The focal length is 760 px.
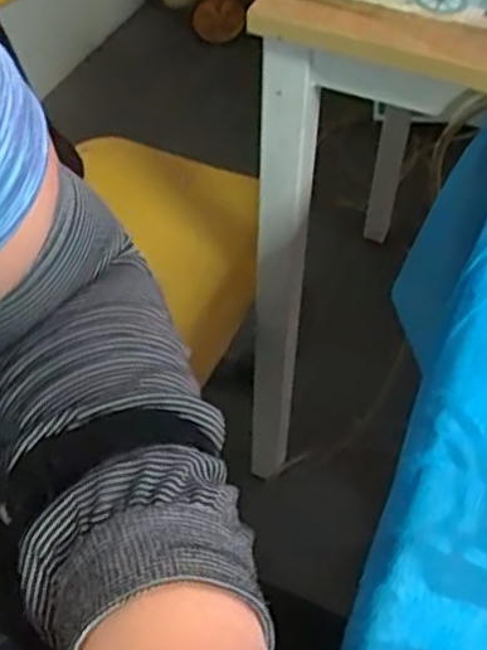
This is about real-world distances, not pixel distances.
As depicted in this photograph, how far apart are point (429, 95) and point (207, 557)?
17.43 inches

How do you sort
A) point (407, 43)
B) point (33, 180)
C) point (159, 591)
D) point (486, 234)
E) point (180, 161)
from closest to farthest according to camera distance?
point (159, 591) < point (33, 180) < point (486, 234) < point (407, 43) < point (180, 161)

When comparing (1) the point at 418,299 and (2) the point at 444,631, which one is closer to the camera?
(2) the point at 444,631

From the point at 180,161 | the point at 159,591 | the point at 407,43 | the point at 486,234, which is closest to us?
the point at 159,591

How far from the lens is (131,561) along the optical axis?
217 mm

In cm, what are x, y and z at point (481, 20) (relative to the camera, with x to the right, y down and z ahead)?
(18.0, -23.1, 55.9)

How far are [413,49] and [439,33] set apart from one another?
2.5 cm

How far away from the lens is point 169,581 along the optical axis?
0.21 m

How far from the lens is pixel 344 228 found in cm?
158.8

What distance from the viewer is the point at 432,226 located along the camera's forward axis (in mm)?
626

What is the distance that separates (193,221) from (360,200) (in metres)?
0.68

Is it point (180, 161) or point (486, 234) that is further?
point (180, 161)

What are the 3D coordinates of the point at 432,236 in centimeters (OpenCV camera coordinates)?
(15.8, -7.5, 62.8)

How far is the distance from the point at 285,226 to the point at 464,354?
1.303 feet

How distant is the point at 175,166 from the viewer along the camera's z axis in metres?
0.97

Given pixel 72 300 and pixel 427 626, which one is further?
pixel 72 300

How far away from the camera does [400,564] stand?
0.972 ft

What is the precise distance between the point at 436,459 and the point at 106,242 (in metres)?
0.17

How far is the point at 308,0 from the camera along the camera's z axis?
56.7 cm

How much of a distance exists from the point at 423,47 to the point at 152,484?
418mm

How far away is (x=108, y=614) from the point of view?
0.21 m

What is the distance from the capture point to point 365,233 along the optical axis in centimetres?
152.1

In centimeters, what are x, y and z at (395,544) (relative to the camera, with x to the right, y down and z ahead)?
(6.0, 8.6, 30.3)
